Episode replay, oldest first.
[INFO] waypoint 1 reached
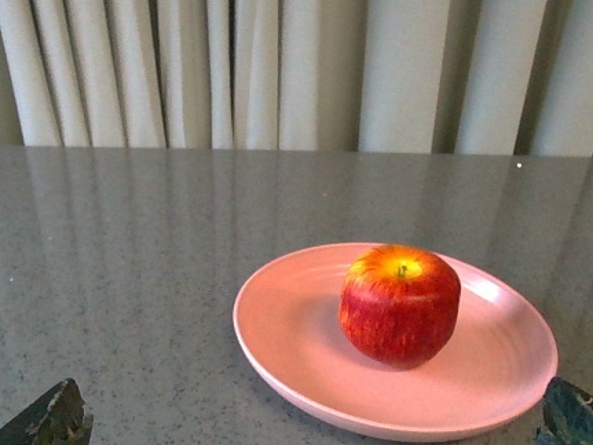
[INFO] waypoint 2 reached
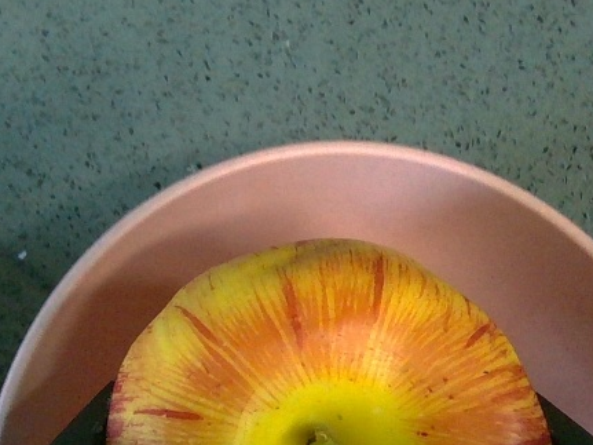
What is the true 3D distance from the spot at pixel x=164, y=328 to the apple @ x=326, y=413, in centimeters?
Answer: 2.5 centimetres
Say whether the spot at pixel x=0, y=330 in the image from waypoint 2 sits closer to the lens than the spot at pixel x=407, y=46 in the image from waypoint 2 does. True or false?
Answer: True
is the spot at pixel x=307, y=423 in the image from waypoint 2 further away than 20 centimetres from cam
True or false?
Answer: False
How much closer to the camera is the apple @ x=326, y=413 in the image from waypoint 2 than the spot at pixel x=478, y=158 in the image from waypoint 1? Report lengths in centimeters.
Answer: 70.7 centimetres
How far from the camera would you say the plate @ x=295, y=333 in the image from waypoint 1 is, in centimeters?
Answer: 36.3 centimetres
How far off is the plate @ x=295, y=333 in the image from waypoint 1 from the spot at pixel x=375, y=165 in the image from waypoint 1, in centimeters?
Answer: 40.7 centimetres
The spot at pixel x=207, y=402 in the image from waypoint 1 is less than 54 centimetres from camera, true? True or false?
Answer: True
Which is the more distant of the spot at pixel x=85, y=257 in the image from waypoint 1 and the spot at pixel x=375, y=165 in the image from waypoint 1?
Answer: The spot at pixel x=375, y=165 in the image from waypoint 1
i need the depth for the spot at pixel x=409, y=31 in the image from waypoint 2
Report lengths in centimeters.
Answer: 20.1 centimetres
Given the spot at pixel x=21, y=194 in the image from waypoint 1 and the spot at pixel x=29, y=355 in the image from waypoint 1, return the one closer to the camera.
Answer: The spot at pixel x=29, y=355 in the image from waypoint 1
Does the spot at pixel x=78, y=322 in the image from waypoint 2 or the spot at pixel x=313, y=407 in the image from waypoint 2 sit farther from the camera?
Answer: The spot at pixel x=78, y=322 in the image from waypoint 2
